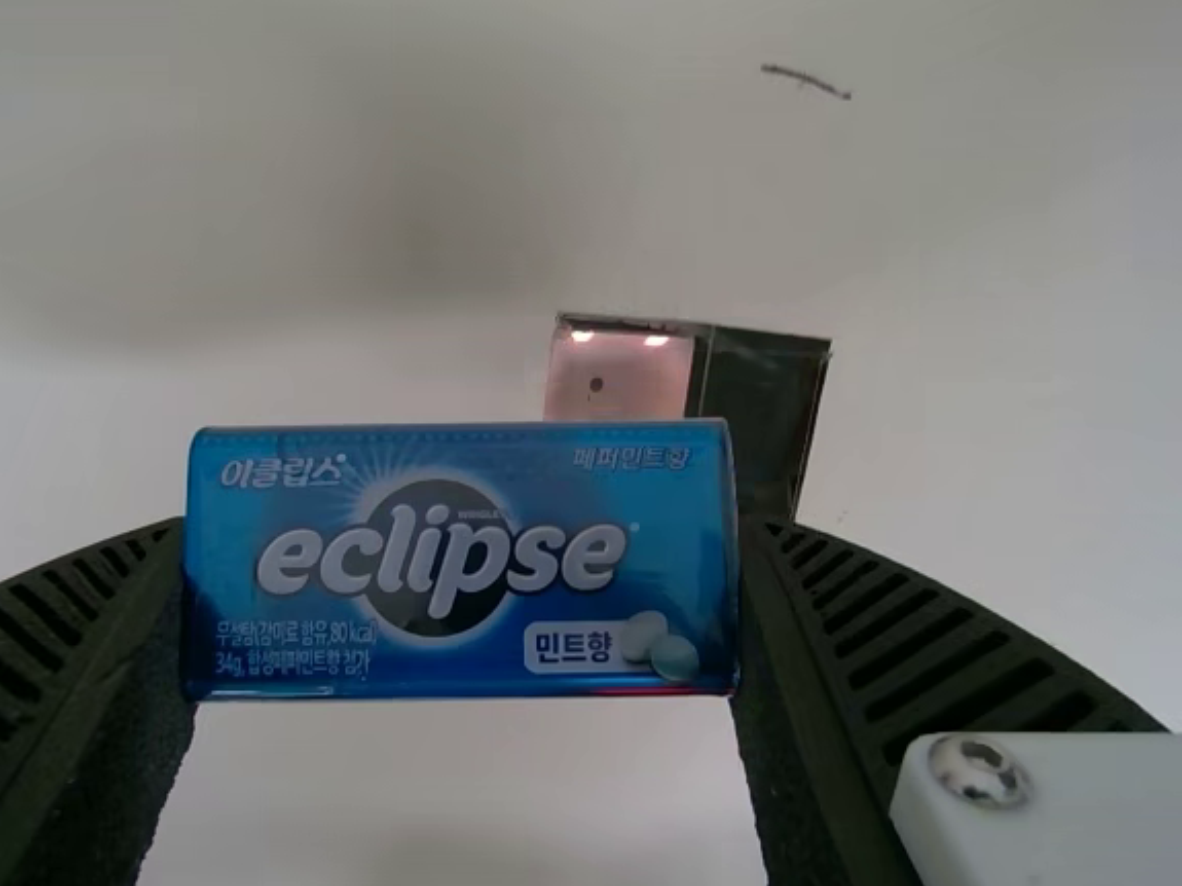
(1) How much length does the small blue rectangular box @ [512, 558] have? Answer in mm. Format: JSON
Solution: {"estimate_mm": 73}
